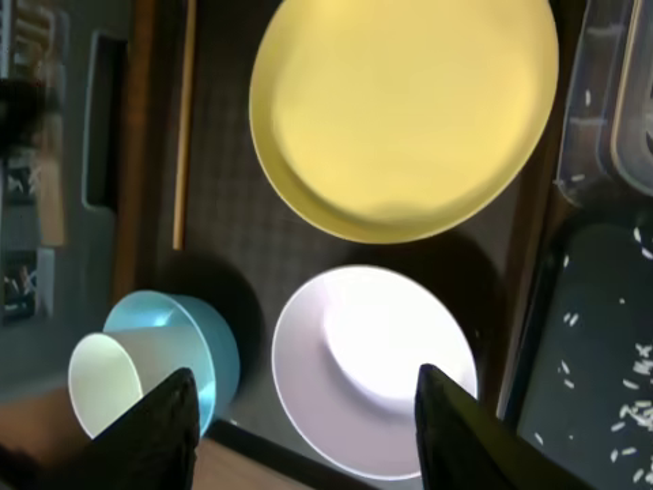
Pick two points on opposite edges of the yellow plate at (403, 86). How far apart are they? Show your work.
True size ≈ 17.9 cm
Opposite edges: (250, 121), (544, 121)
Apparent size = 544 − 250 = 294 px
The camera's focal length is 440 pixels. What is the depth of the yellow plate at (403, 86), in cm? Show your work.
Distance = focal length × true size ÷ apparent size = 440 × 17.9 ÷ 294 = 26.8 cm
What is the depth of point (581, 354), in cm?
23.4
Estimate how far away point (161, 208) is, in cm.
37.7
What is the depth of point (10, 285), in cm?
34.1
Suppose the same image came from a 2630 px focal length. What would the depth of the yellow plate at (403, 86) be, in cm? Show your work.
Distance = focal length × true size ÷ apparent size = 2630 × 17.9 ÷ 294 = 160.1 cm
